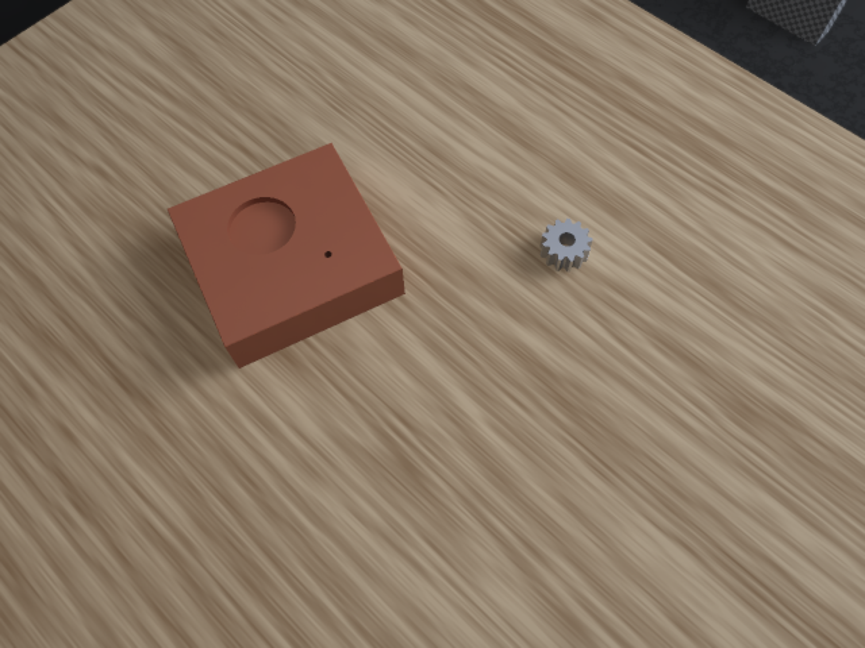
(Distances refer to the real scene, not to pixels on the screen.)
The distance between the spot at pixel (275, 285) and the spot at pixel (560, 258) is 18.4 centimeters.
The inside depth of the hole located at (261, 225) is 0.6 centimeters.
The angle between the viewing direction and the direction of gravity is 26°.
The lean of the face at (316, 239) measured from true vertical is 90°.
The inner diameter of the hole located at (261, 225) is 4.4 centimeters.
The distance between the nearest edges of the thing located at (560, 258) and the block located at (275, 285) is 9.6 centimeters.
